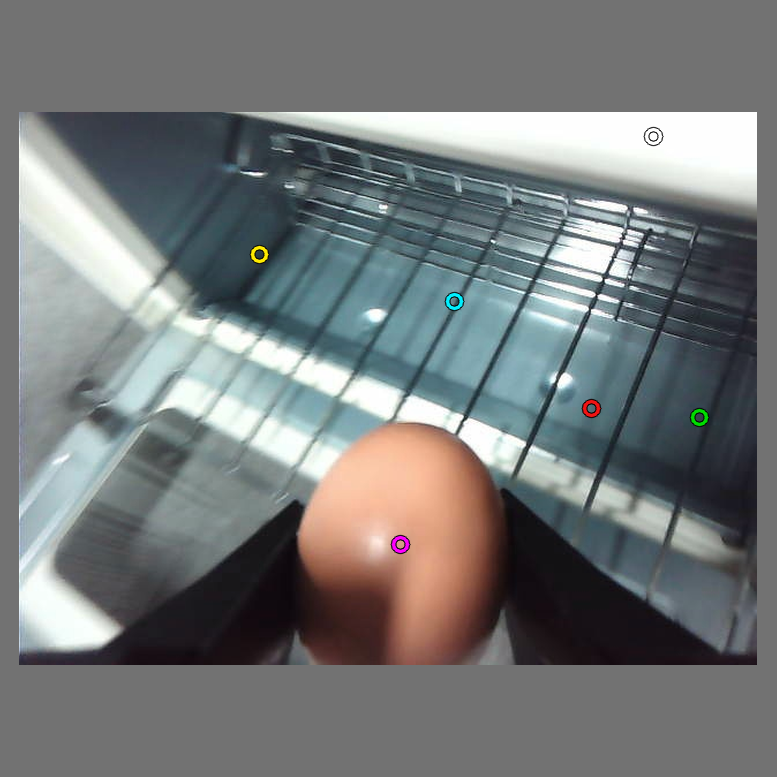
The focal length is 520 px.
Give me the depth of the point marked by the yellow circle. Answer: 30.1 centimeters
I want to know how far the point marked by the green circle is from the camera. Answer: 21.9 centimeters
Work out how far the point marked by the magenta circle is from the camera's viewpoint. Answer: 9.1 centimeters
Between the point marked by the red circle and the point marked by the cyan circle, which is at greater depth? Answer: the point marked by the cyan circle
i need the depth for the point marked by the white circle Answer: 11.0 centimeters
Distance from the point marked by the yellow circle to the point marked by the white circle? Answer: 23.4 centimeters
